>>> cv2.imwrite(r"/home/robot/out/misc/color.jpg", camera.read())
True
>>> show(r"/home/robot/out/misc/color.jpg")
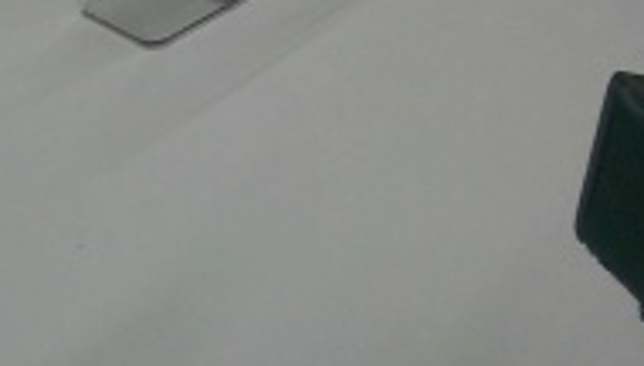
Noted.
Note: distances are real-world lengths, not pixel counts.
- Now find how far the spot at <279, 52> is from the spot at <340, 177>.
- 7.7 centimetres
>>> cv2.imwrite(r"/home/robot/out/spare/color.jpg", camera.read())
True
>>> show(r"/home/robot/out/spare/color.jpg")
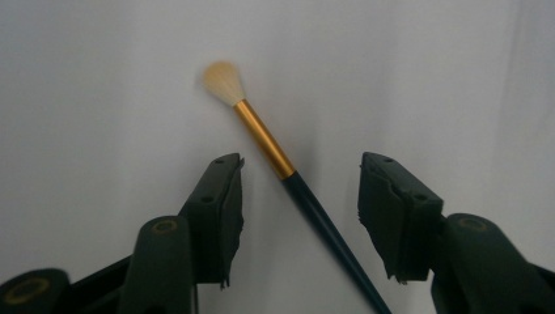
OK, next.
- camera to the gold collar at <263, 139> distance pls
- 11.6 centimetres
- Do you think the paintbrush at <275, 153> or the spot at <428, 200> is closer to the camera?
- The spot at <428, 200>
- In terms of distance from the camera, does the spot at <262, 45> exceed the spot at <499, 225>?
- No
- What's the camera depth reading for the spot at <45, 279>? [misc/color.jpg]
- 20.0 centimetres
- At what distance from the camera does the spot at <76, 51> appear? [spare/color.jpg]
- 10.4 centimetres
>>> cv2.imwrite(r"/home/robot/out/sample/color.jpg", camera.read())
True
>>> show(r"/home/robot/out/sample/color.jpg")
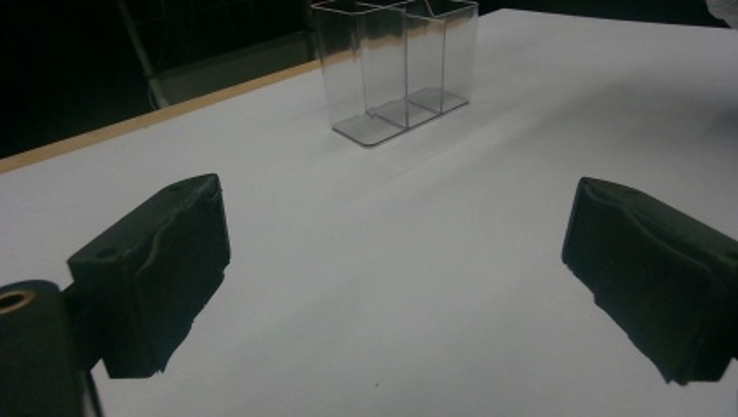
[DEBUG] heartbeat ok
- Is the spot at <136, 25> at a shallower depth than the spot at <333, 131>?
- No
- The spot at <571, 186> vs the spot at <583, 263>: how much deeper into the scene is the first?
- 16.1 centimetres
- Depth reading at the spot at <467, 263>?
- 20.1 centimetres
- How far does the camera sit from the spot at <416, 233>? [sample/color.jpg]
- 22.4 centimetres
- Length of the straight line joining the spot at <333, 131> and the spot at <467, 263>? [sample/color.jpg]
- 19.4 centimetres
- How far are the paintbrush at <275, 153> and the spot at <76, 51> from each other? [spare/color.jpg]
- 8.3 centimetres
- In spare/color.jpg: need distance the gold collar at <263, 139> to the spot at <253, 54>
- 3.6 centimetres
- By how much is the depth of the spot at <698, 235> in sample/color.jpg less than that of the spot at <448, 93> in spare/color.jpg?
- 7.8 centimetres
